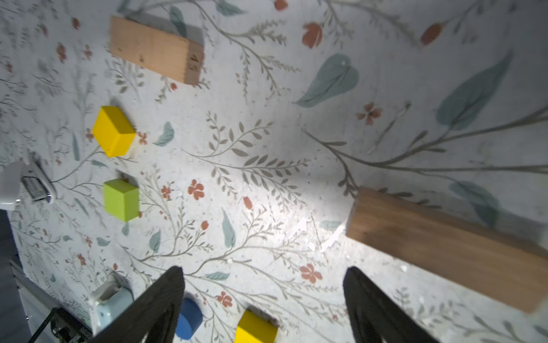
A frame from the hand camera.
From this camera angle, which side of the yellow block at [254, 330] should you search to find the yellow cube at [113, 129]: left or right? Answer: Left.
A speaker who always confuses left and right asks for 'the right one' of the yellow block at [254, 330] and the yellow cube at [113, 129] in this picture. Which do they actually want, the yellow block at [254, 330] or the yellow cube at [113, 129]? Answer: The yellow cube.
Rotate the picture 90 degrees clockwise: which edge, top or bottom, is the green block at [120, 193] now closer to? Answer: Top.
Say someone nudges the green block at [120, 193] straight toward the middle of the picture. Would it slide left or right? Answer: Right.
